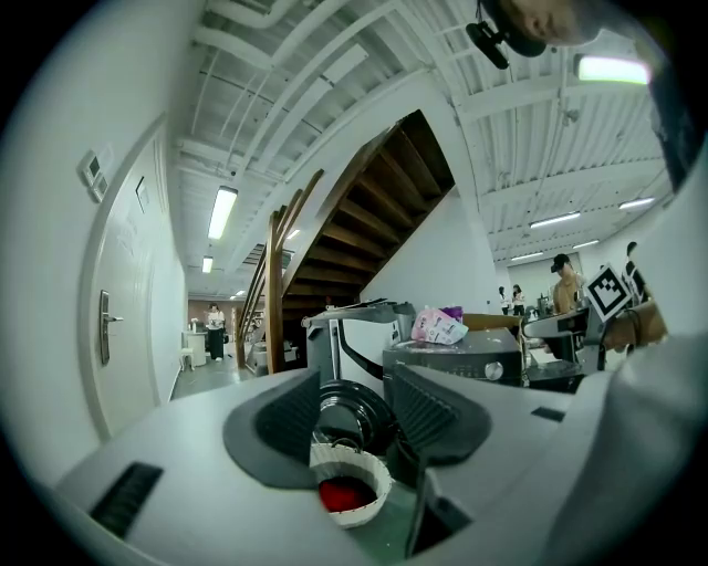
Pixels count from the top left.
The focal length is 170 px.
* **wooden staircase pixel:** column 382, row 211
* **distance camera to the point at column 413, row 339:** 0.9 metres
